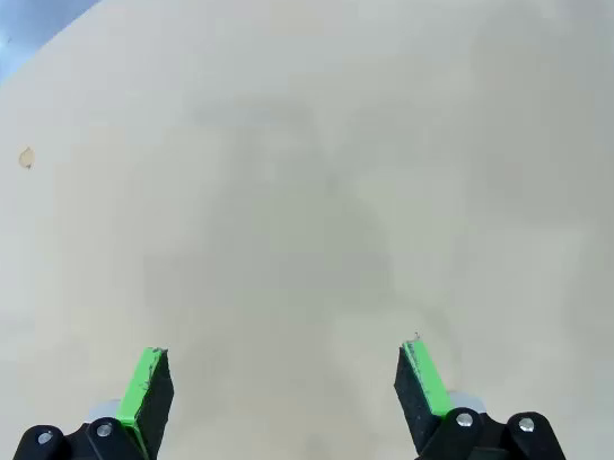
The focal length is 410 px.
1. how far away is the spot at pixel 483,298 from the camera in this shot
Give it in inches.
9.7 inches.
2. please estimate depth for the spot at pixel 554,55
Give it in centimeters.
27.1 centimeters.
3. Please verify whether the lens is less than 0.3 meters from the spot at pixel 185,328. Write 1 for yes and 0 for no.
1
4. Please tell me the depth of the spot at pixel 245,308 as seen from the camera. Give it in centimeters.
25.4 centimeters.
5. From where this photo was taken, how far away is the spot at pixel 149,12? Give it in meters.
0.294 meters.
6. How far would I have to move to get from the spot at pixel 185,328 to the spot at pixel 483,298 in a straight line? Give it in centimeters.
19.5 centimeters.
